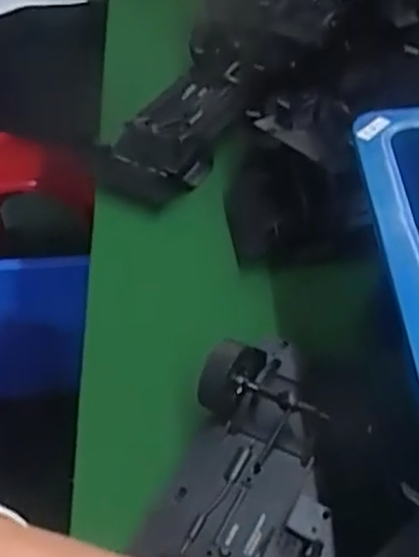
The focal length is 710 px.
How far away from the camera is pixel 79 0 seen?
997 mm

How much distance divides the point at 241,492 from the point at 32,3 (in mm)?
807

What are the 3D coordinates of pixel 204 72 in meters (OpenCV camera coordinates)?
(-0.003, -0.166, 0.576)

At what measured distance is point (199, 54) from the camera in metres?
0.581

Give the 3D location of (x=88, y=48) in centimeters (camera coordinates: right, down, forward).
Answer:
(-16.5, -31.8, 99.9)

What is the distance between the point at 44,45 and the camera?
0.990m

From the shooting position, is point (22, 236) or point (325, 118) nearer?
point (325, 118)

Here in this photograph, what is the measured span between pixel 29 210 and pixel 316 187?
4.039 feet

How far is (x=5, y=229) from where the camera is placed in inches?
63.63

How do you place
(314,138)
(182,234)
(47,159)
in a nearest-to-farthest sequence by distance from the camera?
1. (314,138)
2. (182,234)
3. (47,159)

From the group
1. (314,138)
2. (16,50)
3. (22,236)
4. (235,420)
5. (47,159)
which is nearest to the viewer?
(235,420)

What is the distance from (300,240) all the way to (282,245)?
1.2 cm

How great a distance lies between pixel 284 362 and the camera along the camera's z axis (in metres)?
0.396

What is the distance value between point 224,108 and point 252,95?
27 mm

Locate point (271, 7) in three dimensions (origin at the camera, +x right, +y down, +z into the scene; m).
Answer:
(0.049, -0.214, 0.557)

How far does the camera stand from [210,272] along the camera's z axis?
1.583ft

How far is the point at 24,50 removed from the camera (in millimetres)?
990

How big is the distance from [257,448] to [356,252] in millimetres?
157

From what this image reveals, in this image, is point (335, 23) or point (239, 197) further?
point (335, 23)

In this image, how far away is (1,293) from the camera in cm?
107.6

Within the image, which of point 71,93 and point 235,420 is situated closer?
point 235,420

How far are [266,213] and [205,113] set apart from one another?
0.424 ft

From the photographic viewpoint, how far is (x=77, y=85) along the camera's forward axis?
1.031 meters
